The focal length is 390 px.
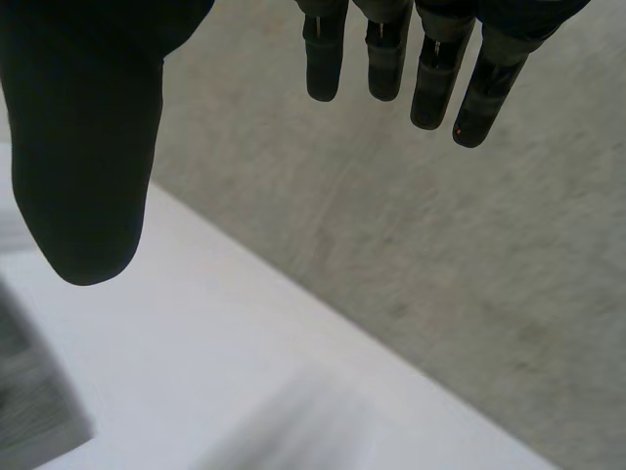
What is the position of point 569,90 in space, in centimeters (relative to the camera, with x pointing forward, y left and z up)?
(52.8, -36.0, 19.5)

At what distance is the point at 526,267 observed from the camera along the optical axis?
22.61 inches

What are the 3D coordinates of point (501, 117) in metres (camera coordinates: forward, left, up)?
(0.568, -0.285, 0.169)

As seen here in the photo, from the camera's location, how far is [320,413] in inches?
18.92

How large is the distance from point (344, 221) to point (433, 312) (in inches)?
8.52

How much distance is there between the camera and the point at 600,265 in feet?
1.75

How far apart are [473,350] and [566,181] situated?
0.29m

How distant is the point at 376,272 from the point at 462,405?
0.833 ft

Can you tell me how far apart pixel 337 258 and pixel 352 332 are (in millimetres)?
132

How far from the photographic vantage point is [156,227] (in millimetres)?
687

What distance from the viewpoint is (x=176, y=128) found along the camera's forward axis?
840mm

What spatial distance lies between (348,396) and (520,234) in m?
0.35

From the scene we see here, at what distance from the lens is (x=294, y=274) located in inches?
29.32

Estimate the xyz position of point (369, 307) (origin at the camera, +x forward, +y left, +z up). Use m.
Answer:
(0.688, -0.106, -0.136)

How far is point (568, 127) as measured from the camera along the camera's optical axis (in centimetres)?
53.3

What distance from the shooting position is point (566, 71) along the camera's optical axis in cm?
52.7

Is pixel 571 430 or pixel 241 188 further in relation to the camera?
pixel 241 188

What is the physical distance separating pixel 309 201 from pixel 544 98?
40.0 centimetres

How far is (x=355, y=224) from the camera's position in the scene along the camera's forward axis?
685 mm
